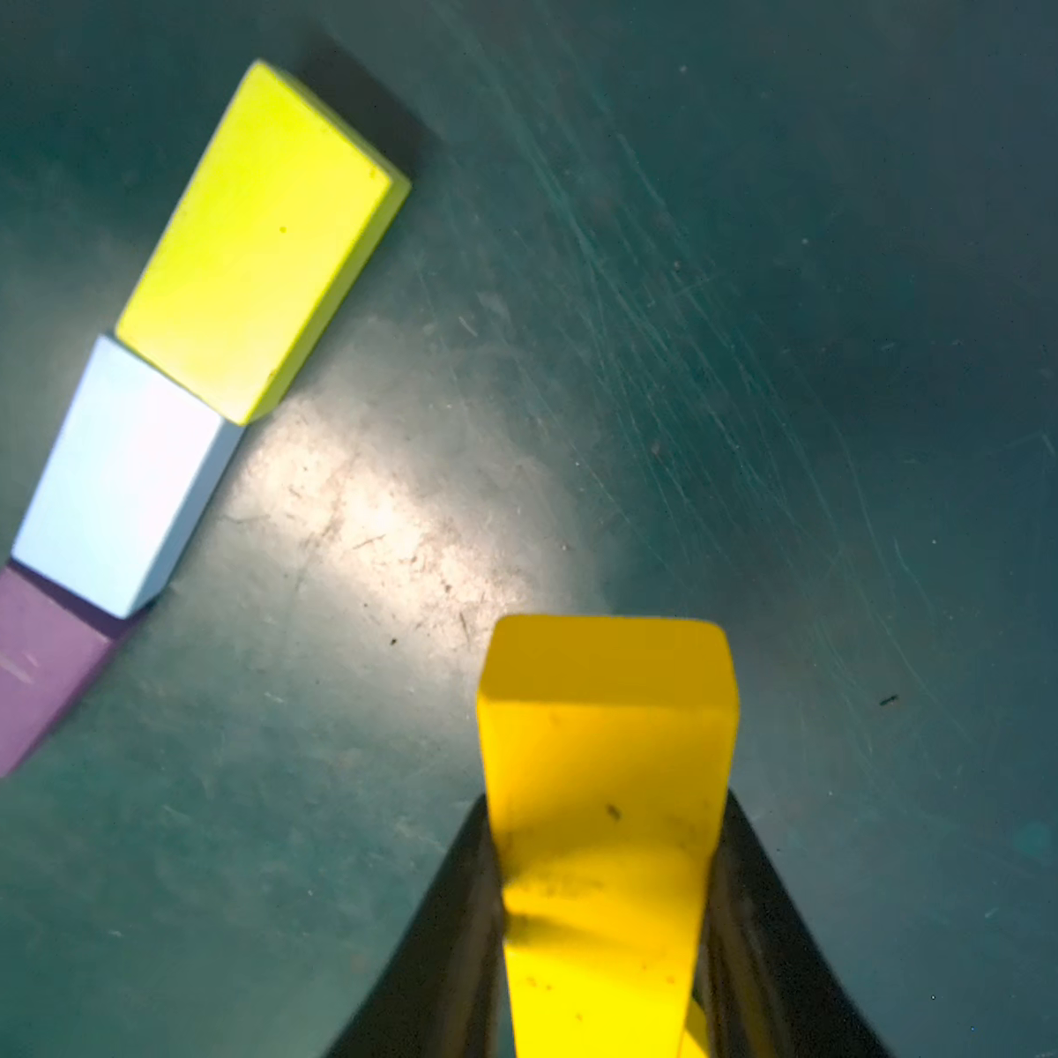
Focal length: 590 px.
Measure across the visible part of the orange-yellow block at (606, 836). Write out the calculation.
Real size ≈ 2.9 cm
Endpoints: (494, 836), (718, 836)
Apparent size = 718 - 494 = 224 px
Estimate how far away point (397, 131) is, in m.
0.124
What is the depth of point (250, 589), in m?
0.160
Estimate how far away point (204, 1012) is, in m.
0.218
